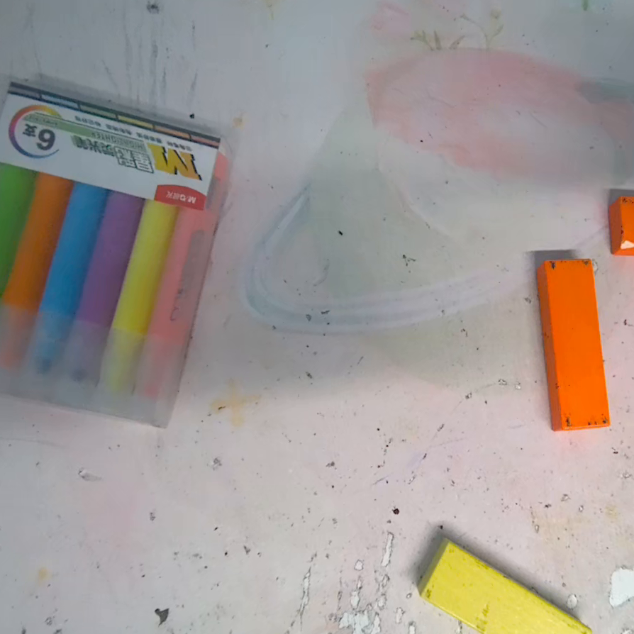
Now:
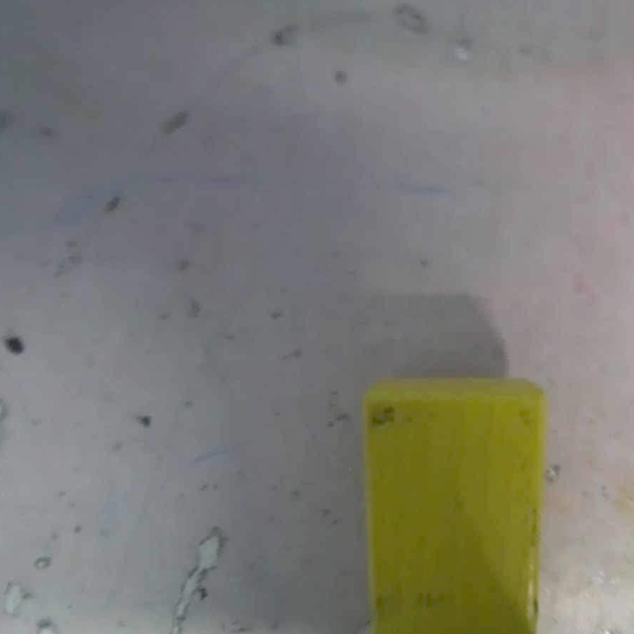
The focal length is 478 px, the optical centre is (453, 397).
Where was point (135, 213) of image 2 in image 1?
[432, 457]
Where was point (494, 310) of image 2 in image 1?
[547, 457]
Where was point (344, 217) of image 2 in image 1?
[495, 441]
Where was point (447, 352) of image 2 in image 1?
[535, 475]
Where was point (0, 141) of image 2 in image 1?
[390, 446]
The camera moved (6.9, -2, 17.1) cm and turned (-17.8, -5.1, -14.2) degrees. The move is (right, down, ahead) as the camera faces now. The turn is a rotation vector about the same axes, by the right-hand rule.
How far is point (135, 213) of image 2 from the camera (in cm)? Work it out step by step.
Match in image 1: (432, 457)
Lens distortion: small, but non-square pixels can throw off triangulation
Estimated depth ≈ 8.3 cm
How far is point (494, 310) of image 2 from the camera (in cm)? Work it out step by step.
Match in image 1: (547, 457)
Lens distortion: small
Without the rotation = (547, 457) rotated by (17.8, 5.1, 14.2) degrees = (593, 336)
Disparity in x = 593 − 494 = 99 px
Pixels from centre = 593 − 453 = 140 px
Depth = (focal length × move right − pixels from centre × move ahead) ÷ disparity = (478 × 6.9 − 140 × 17.1) ÷ 99 = (3298.2 − 2394) ÷ 99 = 904.2 ÷ 99 = 9.1 cm
